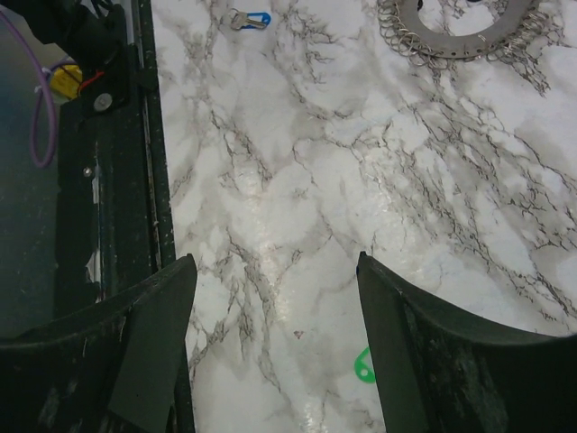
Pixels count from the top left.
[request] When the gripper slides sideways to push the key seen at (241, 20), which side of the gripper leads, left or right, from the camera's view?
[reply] left
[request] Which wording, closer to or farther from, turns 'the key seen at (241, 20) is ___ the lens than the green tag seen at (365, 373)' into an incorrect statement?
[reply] closer to
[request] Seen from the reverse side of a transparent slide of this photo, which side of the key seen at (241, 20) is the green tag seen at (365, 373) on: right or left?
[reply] left
